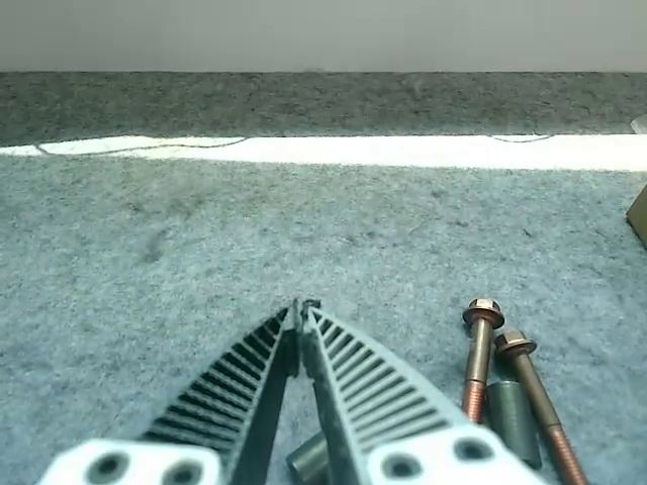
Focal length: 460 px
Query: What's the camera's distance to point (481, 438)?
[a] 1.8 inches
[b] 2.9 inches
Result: b
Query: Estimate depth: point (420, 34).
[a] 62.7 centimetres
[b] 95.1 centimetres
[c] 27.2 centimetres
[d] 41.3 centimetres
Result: d
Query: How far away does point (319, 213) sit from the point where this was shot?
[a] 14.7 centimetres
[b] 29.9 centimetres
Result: b
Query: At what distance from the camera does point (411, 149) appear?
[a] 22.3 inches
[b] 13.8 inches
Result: b
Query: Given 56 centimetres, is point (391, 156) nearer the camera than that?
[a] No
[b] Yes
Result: b
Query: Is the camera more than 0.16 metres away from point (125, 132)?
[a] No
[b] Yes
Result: b
